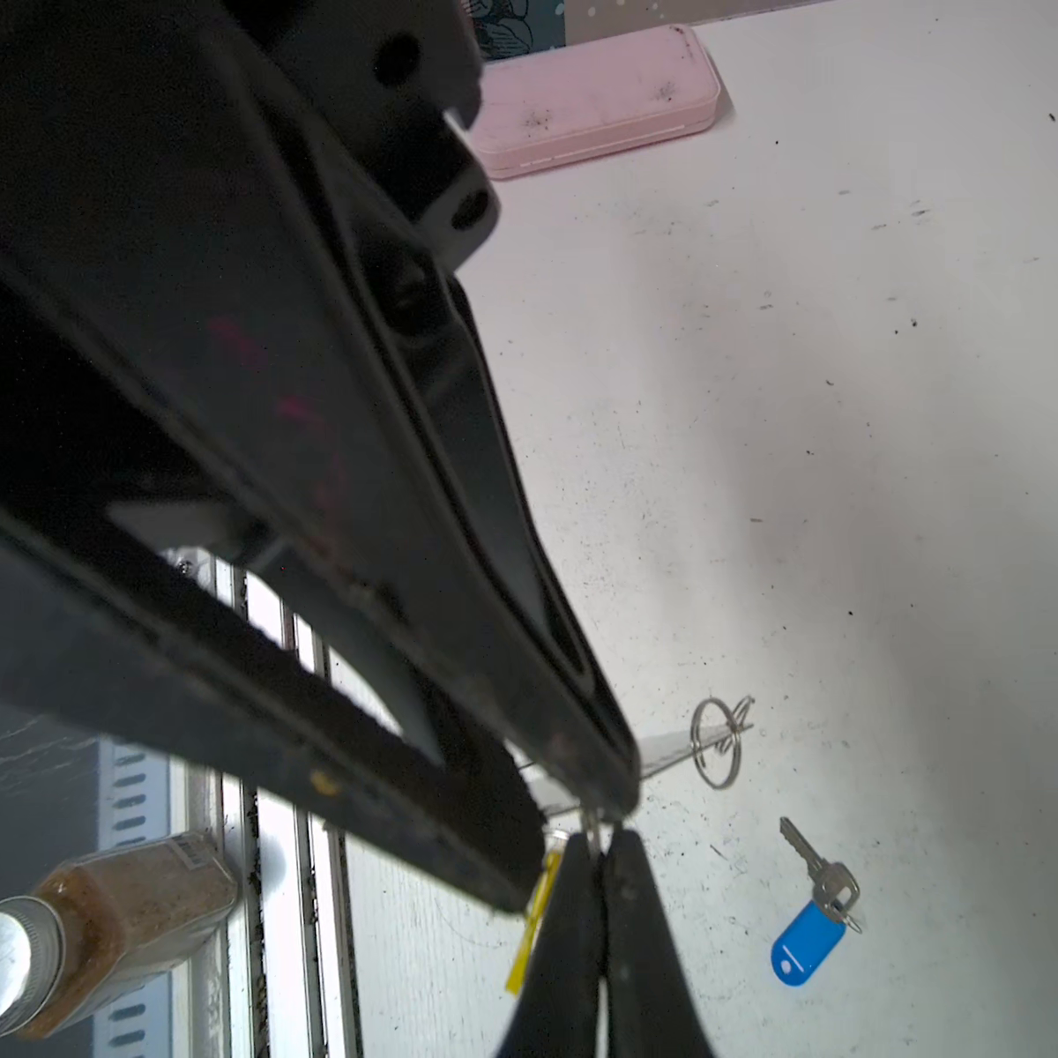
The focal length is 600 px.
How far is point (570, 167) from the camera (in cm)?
48.7
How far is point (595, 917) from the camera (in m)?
0.07
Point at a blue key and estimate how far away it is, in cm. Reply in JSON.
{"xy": [809, 938], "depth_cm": 32.3}
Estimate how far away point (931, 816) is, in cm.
34.2
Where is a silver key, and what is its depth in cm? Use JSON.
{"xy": [832, 879], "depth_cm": 33.2}
